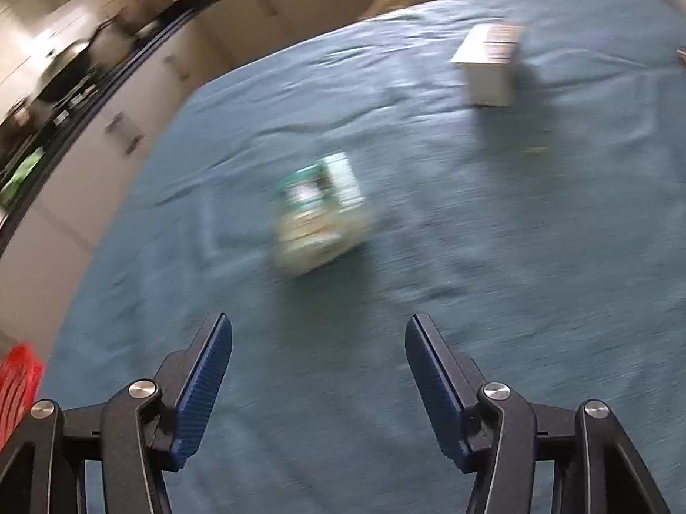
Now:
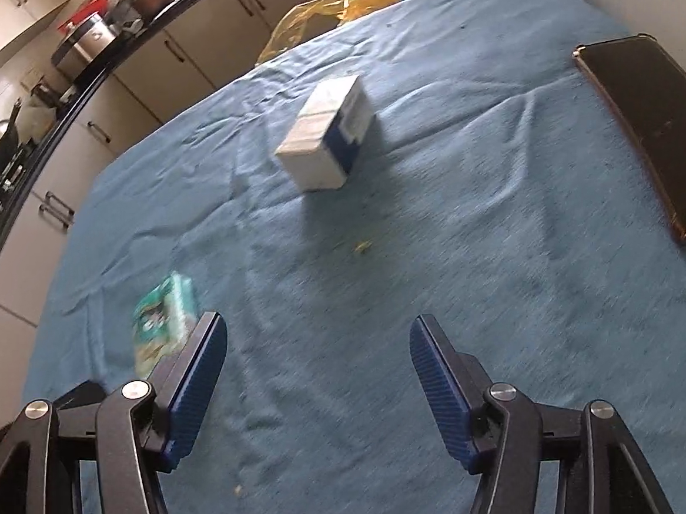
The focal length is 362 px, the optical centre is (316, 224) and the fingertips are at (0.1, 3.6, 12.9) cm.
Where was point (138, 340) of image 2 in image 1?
[284, 211]
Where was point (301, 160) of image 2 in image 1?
[485, 72]
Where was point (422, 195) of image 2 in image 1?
[577, 122]
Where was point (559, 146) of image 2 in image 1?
[676, 111]
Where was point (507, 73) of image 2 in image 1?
[632, 55]
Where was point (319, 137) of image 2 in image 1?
[501, 56]
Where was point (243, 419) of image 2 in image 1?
[419, 290]
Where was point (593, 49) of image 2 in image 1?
out of view
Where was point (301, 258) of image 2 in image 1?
[477, 153]
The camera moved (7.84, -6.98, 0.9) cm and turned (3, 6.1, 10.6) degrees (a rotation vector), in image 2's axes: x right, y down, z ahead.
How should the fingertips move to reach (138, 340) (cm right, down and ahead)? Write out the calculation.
Match in image 1: (284, 211)
Lens distortion: too large to triangulate
Depth by eye ≈ 21.8 cm
Right of the camera ≈ -12.3 cm
Down from the camera ≈ 7.9 cm
Offset = (right, down, depth) - fingertips = (-12.3, 7.9, 21.8) - (0.1, 3.6, 12.9) = (-12.4, 4.3, 8.9) cm
Would closing now pinch that exact spot? no
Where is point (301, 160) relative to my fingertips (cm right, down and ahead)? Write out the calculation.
Match in image 1: (485, 72)
Lens distortion: too large to triangulate
Depth by eye ≈ 22.1 cm
Right of the camera = (x - centre x) × depth / focal length = (301 - 316) × 22.1 / 362 = -0.9 cm
Down from the camera = (y - centre y) × depth / focal length = (160 - 224) × 22.1 / 362 = -3.9 cm
Offset = (right, down, depth) - fingertips = (-0.9, -3.9, 22.1) - (0.1, 3.6, 12.9) = (-1.0, -7.5, 9.2) cm
Would closing now pinch that exact spot? no
